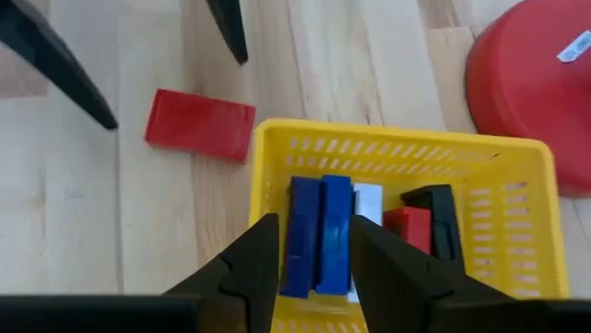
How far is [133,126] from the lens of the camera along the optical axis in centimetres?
21.3

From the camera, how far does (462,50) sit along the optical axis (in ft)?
0.84

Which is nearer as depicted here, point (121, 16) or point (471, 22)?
point (121, 16)

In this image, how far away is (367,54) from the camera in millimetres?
245

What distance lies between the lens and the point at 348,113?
0.23 metres

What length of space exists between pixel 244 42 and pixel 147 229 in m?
0.12

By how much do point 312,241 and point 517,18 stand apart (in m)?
0.21

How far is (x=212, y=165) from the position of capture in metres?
0.21

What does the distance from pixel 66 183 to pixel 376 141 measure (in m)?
0.18

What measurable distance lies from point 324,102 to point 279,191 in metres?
0.07

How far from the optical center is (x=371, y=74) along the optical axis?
24.2 centimetres

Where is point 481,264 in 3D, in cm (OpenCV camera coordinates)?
(11.4, 6.0, 20.7)

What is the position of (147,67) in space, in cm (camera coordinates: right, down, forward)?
(-9.9, -6.6, 22.3)

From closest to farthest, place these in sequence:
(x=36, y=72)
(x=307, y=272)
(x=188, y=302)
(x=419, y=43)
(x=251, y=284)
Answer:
1. (x=188, y=302)
2. (x=251, y=284)
3. (x=307, y=272)
4. (x=36, y=72)
5. (x=419, y=43)

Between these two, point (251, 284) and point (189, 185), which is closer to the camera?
point (251, 284)

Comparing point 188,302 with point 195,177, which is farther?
point 195,177

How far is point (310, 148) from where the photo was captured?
18.2cm

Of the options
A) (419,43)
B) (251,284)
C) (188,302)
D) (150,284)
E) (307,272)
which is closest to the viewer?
(188,302)

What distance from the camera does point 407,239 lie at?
18.1cm

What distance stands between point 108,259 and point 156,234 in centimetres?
3.0

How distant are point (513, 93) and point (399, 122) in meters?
0.07

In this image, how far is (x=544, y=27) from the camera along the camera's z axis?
23.5cm

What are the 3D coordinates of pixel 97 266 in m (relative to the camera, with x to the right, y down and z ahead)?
(-0.116, 0.058, 0.191)
